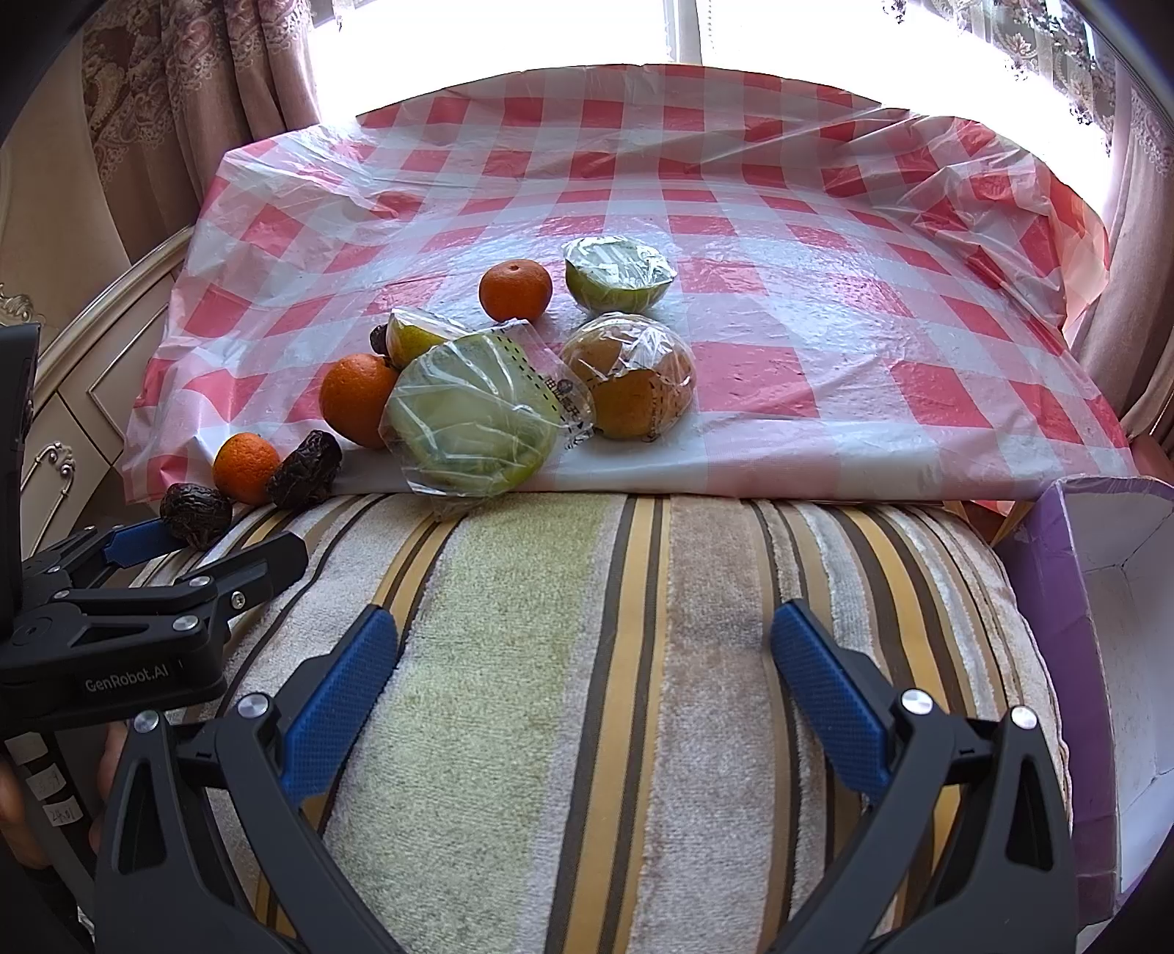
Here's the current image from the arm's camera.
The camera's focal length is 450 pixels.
I'd like to know the distance between the wrapped brown-orange fruit at [631, 375] and the cushion at [587, 661]. No need to be exact.
0.11 m.
More than 0.03 m wide: is that true of the wrapped green fruit at [473, 426]? Answer yes or no.
Yes.
What's the range from the camera to the cushion? No need to be exact.
0.10 m.
